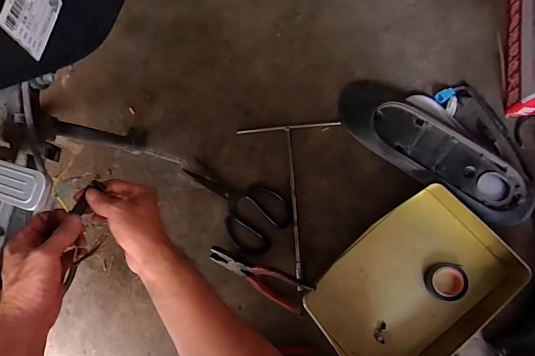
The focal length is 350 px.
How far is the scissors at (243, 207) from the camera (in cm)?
64.5
